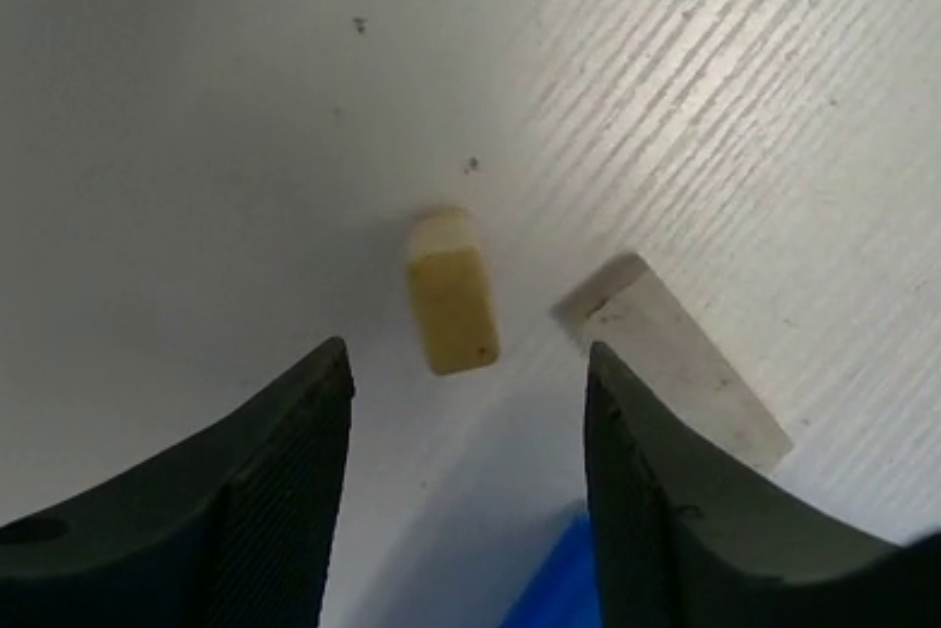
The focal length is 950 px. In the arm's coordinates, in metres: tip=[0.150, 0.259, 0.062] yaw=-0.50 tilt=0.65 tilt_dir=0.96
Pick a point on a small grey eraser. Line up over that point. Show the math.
Small grey eraser: pixel (675, 366)
Where the gripper would land: (460, 327)
Offset right in the image ~ 0.044 m
Offset up in the image ~ -0.017 m
Image right, in the arm's axes = (cos(yaw), sin(yaw)) = (cos(-0.50), sin(-0.50)) = (0.878, -0.479)
Image up, in the arm's axes = (-sin(yaw), cos(yaw)) = (0.479, 0.878)
Move = offset right * image right + offset up * image up = 0.044 * (0.878, -0.479) + (-0.017) * (0.479, 0.878) = (0.030, -0.036) m
Target = tip + move = (0.150, 0.259) + (0.030, -0.036) = (0.180, 0.223) m
Length of the move = sqrt(0.030**2 + (-0.036)**2) = 0.047 m
Lined up before moving (within 0.02 m)? 0.047 >= 0.02, so no
